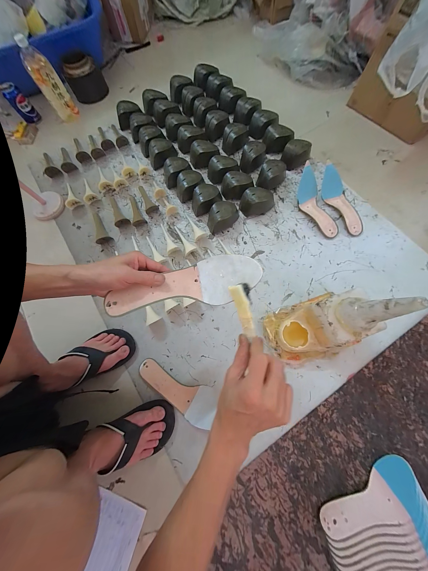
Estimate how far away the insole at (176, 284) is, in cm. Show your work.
Edge pixels: (109, 315), (259, 263)
True size: about 26.6 cm
Apparent size = sqrt((259 - 109)^2 + (315 - 263)^2) = 159 px
Focal length: about 190 px
Depth = focal length * true size / apparent size = 190 * 26.6 / 159 = 31.8 cm
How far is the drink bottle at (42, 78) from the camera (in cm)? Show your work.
Edge pixels: (15, 34), (74, 118)
True size: about 39.0 cm
Apparent size = sqrt((74 - 15)^2 + (118 - 34)^2) = 103 px
Depth = focal length * true size / apparent size = 190 * 39.0 / 103 = 71.9 cm
